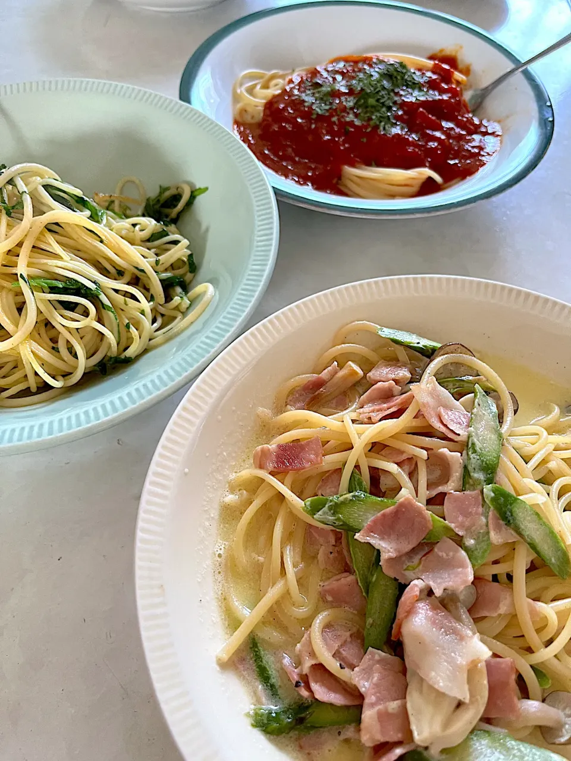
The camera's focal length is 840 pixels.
Which one's nearer, the shredded green leaf at (x=168, y=204) or the sliced mushroom at (x=453, y=365)? The sliced mushroom.
The sliced mushroom at (x=453, y=365) — how wide is it in reality? 1.3 cm.
From the camera, how far is the asparagus spear at (x=480, y=467)? 28.5 cm.
How wide does the asparagus spear at (x=480, y=467) measure? 1.1 cm.
Please work out how wide the bacon slice at (x=441, y=647) is. 2.2 cm.
